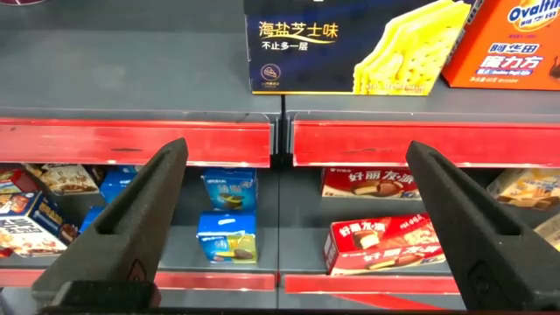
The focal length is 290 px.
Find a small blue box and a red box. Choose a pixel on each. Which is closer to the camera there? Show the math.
Small blue box: at (230, 183), depth ~ 54.4 cm
Red box: at (378, 244), depth ~ 47.0 cm
Compare the depths: 47.0 < 54.4
Closer to the camera: red box
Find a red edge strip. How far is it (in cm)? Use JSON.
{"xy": [14, 276], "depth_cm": 55.2}
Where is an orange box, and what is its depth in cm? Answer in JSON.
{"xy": [506, 55], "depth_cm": 23.5}
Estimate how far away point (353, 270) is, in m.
0.523
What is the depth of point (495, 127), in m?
0.237
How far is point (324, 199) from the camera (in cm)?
64.1
